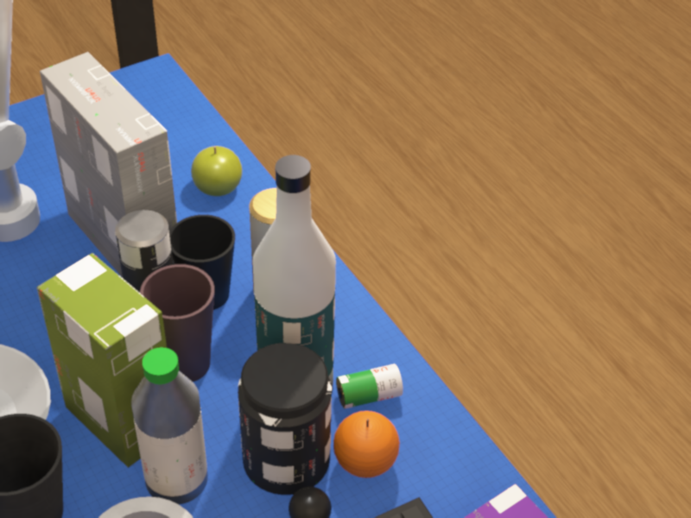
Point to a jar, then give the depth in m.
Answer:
[285, 418], 1.059 m

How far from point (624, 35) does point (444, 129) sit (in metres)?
0.63

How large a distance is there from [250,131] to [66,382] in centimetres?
173.9

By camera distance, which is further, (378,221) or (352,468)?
(378,221)

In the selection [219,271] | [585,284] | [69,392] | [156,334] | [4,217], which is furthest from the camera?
[585,284]

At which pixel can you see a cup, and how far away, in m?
(182, 300), 1.226 m

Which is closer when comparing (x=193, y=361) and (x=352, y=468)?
(x=352, y=468)

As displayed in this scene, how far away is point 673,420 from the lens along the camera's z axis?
2.29m

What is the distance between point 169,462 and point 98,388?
0.10 metres

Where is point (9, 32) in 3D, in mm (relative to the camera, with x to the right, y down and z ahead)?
(-343, -231, 1232)

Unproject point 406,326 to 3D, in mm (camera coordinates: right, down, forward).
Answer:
(123, 137, 2440)

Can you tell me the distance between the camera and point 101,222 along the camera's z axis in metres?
1.31

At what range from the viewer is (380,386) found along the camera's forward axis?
1205mm

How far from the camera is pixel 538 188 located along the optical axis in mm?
2735

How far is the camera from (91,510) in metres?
1.13

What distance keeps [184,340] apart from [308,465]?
177 millimetres

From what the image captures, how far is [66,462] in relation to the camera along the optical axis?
116.8cm

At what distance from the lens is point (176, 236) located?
127.7 centimetres

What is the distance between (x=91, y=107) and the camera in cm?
121.5
